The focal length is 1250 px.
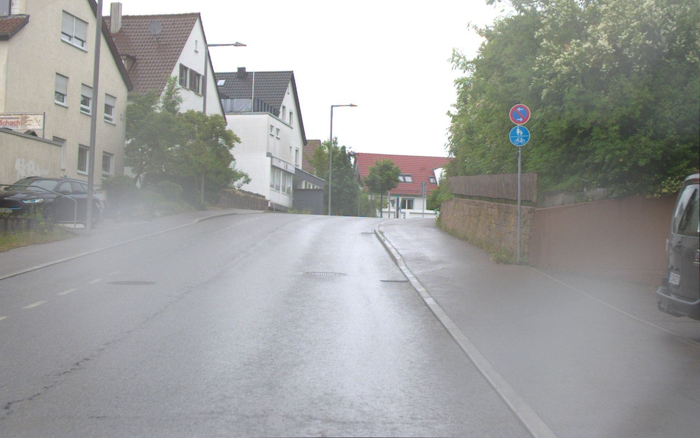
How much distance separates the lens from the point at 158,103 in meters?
58.3

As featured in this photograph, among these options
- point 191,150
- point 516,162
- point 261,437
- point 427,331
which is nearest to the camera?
point 261,437

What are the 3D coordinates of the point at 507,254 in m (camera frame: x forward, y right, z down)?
(25.60, 3.27, 0.81)

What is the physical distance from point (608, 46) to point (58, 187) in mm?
16255

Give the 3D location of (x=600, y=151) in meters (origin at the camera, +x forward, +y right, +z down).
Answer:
(25.63, 5.18, -1.28)

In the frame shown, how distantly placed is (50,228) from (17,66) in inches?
649

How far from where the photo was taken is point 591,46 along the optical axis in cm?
2466

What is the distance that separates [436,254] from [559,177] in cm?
315

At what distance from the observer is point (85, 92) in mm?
53442

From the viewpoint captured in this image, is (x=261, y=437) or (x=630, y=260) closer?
(x=261, y=437)

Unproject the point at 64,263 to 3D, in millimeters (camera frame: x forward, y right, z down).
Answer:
(22970, -5204, 894)

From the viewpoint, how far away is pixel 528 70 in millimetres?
27449

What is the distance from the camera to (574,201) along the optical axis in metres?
25.3

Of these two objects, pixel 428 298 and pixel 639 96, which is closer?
pixel 428 298

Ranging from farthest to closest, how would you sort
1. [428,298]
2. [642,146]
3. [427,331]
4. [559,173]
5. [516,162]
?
[516,162] → [559,173] → [642,146] → [428,298] → [427,331]

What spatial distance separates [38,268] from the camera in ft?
71.4

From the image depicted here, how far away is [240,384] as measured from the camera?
984cm

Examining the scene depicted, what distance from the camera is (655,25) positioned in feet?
83.1

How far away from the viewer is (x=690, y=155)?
24.7 m

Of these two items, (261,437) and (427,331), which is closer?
(261,437)

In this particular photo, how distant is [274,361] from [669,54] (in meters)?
16.5

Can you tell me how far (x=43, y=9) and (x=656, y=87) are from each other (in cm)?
3192

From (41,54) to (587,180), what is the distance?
3037 cm
